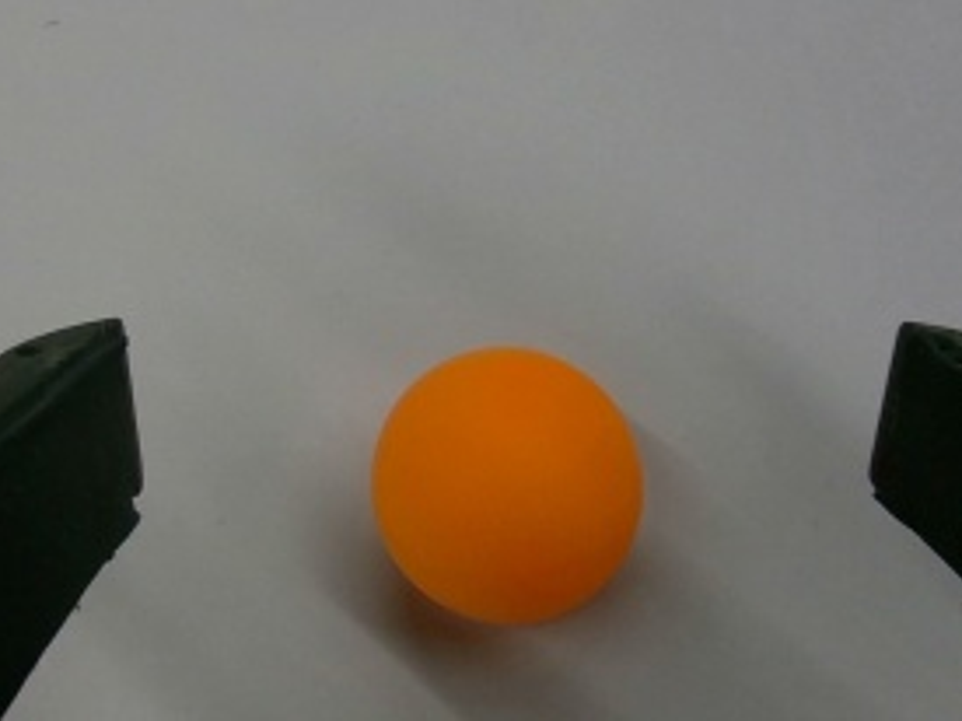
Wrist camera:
> 84 mm: is the ball wider than that?
No.
> Looking at this photo, what's the depth of the ball?
Roughly 103 mm from the viewpoint.
